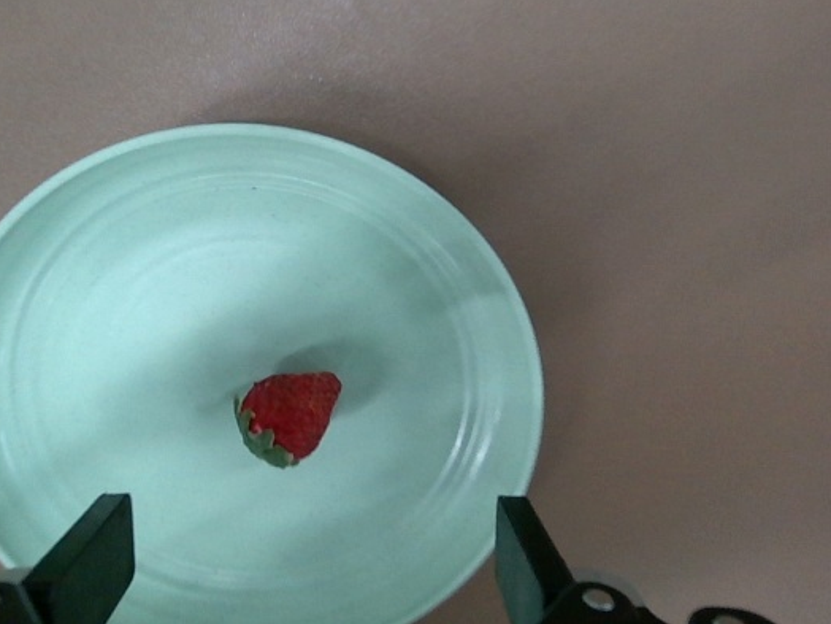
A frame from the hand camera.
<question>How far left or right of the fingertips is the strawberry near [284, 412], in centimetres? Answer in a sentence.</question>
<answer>To line the gripper up with the strawberry near [284, 412], it needs to move 1.3 cm left.</answer>
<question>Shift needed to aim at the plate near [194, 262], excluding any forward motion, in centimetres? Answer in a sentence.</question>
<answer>To point right at the plate near [194, 262], I need to shift 4.4 cm left and 6.3 cm up.</answer>
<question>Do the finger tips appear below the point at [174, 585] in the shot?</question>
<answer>No.</answer>
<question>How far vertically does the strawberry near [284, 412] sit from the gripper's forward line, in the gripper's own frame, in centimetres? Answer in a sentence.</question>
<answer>For the arm to point straight at the strawberry near [284, 412], its up/down shift in the gripper's own frame is 1.5 cm up.</answer>
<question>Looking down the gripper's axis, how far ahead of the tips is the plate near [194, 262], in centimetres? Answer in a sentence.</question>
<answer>The remaining forward travel before the fingers are even with the plate near [194, 262] is 4.9 cm.</answer>
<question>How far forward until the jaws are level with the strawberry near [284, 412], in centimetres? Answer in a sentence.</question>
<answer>The strawberry near [284, 412] lies ahead of the gripper tips, along the gripper axis, by 3.8 cm.</answer>
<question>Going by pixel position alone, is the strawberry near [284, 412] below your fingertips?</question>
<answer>No.</answer>
